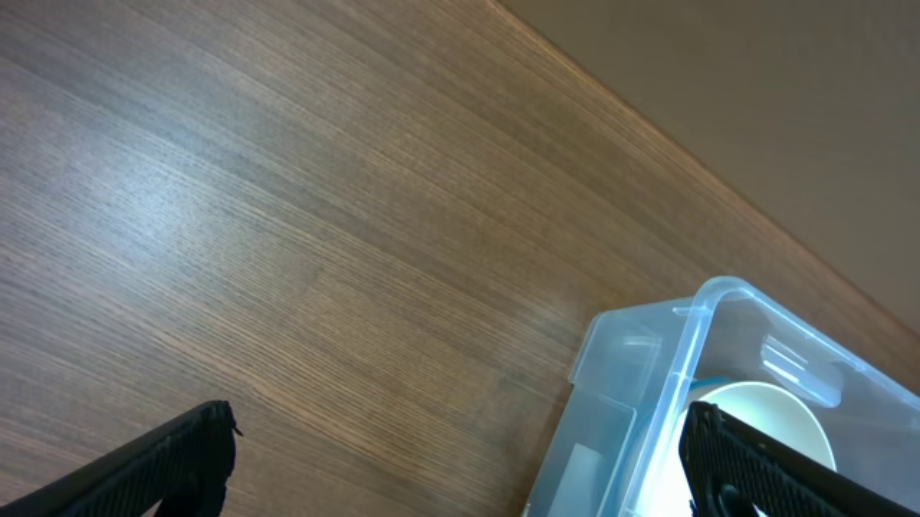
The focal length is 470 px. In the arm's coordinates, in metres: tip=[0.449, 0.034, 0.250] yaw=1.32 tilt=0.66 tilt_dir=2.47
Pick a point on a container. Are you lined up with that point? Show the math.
Container: pixel (720, 335)
Going straight down, the gripper lands at: (349, 351)
Offset right in the picture ≈ 0.255 m
Offset up in the picture ≈ 0.016 m
Picture right, in the arm's axes = (cos(yaw), sin(yaw)) = (cos(1.32), sin(1.32)) = (0.248, 0.969)
Picture up, in the arm's axes = (-sin(yaw), cos(yaw)) = (-0.969, 0.248)
Move = offset right × picture right + offset up × picture up = 0.255 × (0.248, 0.969) + 0.016 × (-0.969, 0.248) = (0.048, 0.251) m
Target = tip + move = (0.449, 0.034) + (0.048, 0.251) = (0.497, 0.285) m
Distance to move = √(0.048² + 0.251²) = 0.256 m
Lined up (within 0.02 m)? 0.256 ≥ 0.02, so no
